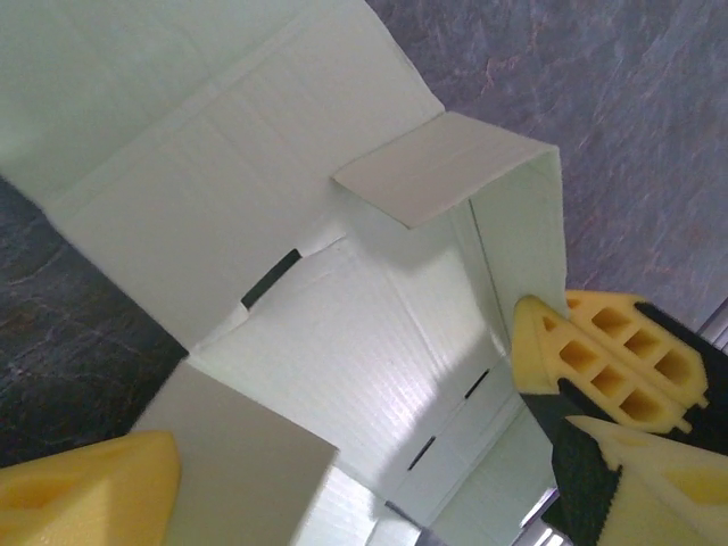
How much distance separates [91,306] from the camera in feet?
0.383

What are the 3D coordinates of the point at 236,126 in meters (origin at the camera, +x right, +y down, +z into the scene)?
(-0.032, -0.038, 0.116)

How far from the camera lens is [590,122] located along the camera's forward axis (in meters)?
0.231

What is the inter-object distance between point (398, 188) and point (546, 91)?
128 millimetres

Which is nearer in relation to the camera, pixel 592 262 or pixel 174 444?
pixel 174 444

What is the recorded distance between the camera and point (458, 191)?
0.358 ft

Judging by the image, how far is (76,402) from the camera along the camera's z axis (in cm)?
12.1

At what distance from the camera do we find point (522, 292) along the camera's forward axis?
179 millimetres

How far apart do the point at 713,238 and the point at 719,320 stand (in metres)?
0.141

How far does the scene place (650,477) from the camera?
0.065 m

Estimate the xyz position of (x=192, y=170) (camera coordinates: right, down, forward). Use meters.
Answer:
(-0.042, -0.026, 0.112)

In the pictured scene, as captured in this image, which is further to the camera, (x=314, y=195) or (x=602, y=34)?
(x=602, y=34)

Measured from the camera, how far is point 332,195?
0.136 m

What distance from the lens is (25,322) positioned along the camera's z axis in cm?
10.9

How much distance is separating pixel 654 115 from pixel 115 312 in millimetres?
307

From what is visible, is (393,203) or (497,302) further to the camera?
(497,302)

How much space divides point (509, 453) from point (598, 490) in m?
0.196
